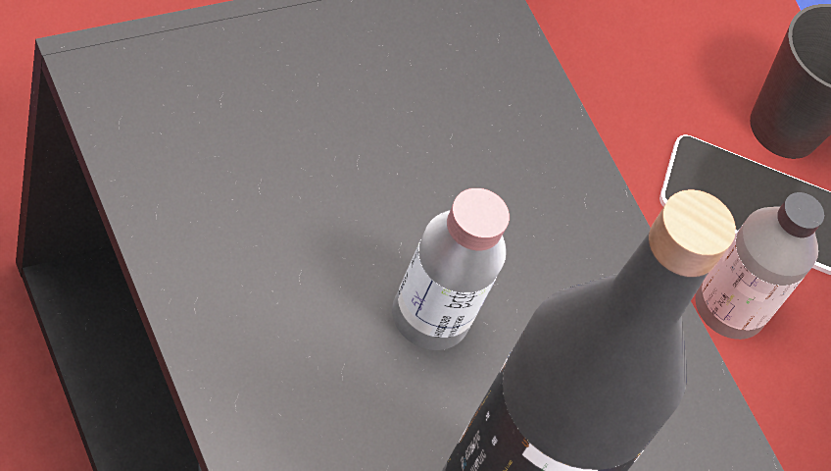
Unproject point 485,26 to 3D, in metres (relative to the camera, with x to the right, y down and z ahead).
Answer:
(0.044, -0.132, 1.129)

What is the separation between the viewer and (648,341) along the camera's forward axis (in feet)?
2.455

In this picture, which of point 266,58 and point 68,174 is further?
point 68,174

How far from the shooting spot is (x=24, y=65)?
52.90 inches

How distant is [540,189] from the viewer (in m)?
1.072

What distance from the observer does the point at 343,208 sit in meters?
1.032

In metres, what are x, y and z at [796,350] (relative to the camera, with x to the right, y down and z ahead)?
(0.292, 0.088, 1.371)

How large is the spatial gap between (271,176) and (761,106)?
56.0 cm

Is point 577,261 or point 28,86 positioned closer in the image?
point 577,261

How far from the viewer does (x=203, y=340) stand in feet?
3.168

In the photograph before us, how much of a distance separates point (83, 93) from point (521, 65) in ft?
0.898

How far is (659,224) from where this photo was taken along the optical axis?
0.702 m

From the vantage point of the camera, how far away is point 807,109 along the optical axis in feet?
4.607

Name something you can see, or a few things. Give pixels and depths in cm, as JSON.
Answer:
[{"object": "cup", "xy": [795, 91], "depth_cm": 139.9}]

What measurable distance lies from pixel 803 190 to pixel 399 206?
517 mm

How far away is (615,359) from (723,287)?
0.592 meters

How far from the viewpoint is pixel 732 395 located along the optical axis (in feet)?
3.366

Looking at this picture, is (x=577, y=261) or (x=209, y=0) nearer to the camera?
(x=577, y=261)
